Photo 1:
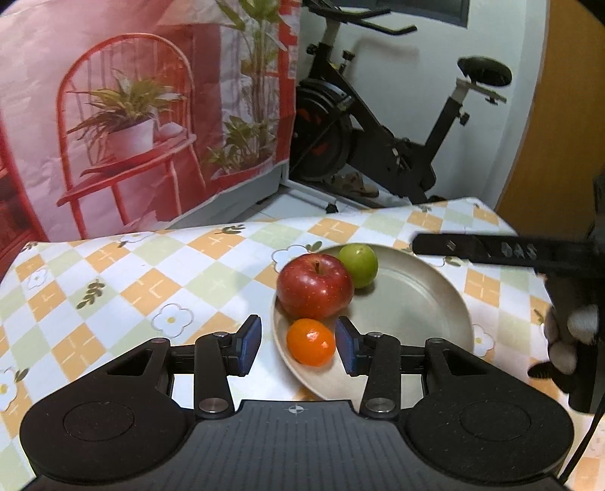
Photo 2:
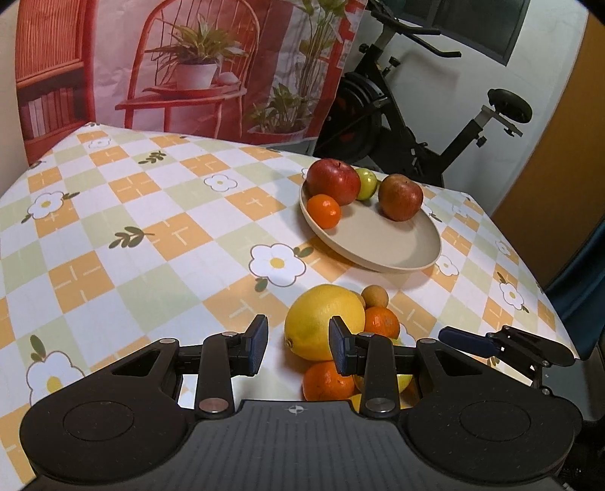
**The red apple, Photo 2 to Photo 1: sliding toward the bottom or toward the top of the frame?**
toward the bottom

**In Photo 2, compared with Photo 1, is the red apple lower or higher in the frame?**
higher

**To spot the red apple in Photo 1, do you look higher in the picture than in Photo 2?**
no

